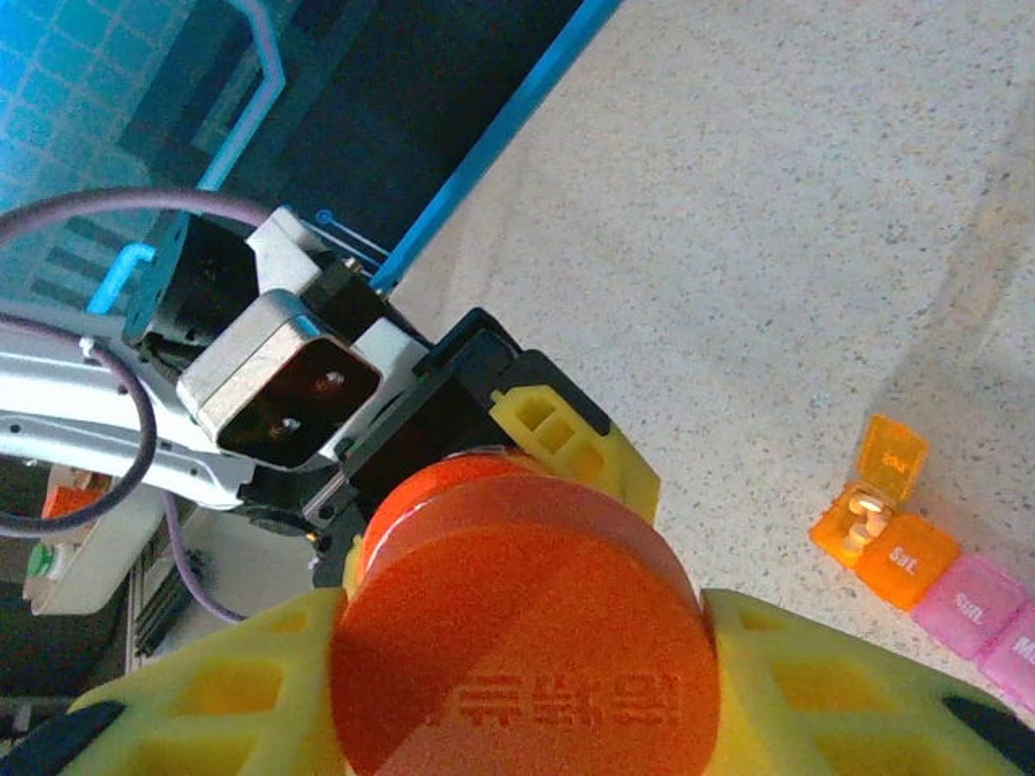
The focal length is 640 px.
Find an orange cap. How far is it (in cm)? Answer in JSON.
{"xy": [519, 634], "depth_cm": 7.6}
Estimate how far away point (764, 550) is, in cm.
35.7
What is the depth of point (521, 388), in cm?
19.8
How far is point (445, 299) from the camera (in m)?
0.661
